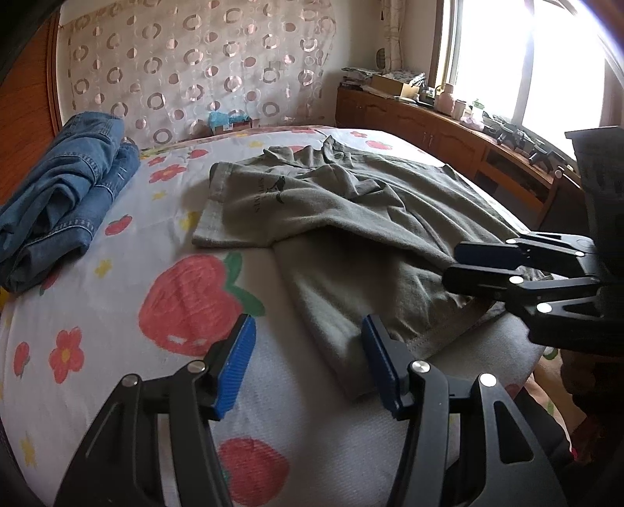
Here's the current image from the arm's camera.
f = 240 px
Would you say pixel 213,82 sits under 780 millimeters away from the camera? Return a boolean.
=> false
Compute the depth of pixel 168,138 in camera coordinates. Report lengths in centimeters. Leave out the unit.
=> 151.4
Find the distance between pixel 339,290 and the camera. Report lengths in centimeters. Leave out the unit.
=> 13.9
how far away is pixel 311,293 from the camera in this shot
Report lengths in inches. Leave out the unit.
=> 5.4
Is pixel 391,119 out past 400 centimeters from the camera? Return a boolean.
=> false
